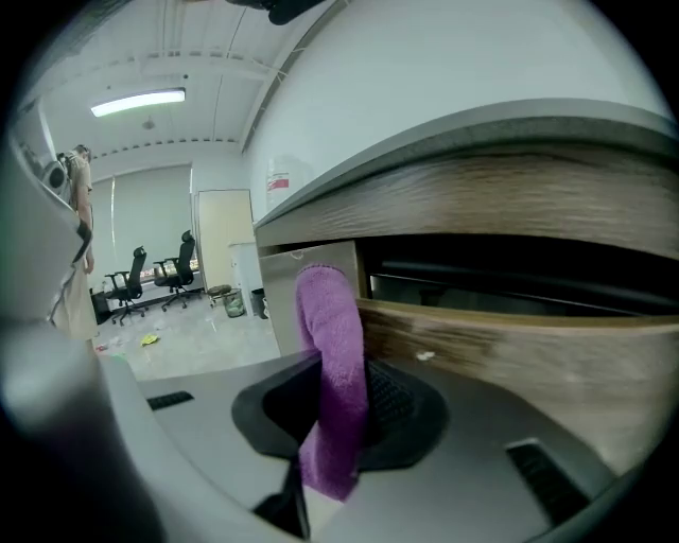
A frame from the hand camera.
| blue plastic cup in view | no |
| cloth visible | yes |
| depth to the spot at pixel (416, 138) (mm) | 77 |
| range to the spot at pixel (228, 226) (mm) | 2436 |
